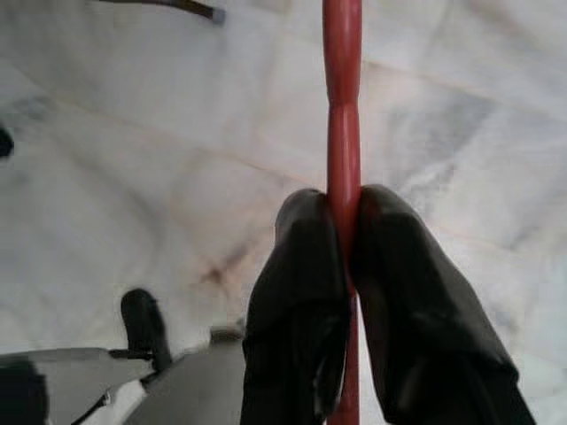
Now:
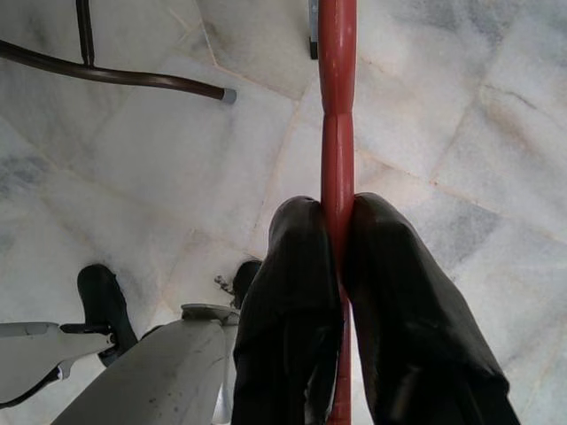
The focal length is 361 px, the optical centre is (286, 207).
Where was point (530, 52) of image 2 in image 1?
out of view
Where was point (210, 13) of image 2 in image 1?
out of view
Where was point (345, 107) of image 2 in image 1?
on the gripper
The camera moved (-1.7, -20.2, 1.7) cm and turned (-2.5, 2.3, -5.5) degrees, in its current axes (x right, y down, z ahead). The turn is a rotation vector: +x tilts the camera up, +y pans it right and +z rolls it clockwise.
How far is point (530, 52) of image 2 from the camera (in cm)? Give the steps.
In image 1: out of view, so can't triangulate
Depth ~ 64.5 cm
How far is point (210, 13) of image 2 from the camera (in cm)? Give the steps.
In image 1: out of view, so can't triangulate
Depth ~ 65.3 cm
